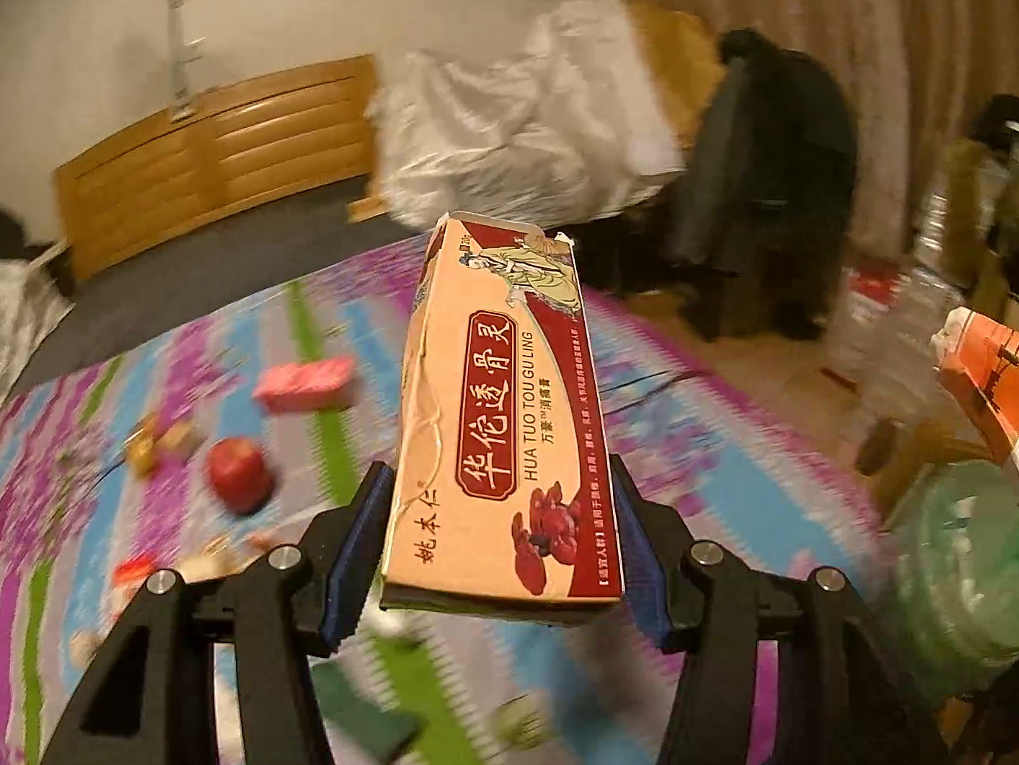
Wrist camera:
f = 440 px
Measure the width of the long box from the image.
50 millimetres.
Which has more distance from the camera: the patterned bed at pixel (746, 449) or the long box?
The patterned bed.
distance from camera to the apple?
373 millimetres.
